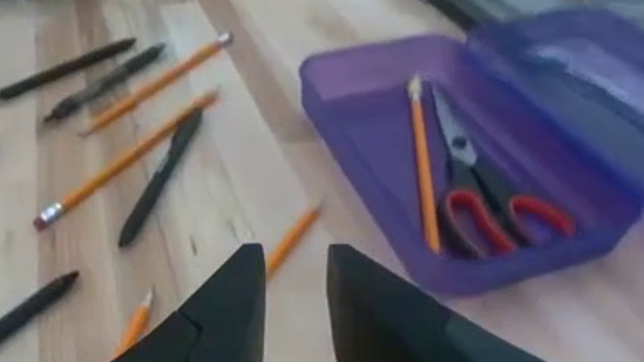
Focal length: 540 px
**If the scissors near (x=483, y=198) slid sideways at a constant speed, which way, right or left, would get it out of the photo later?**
left

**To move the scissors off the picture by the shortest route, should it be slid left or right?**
right

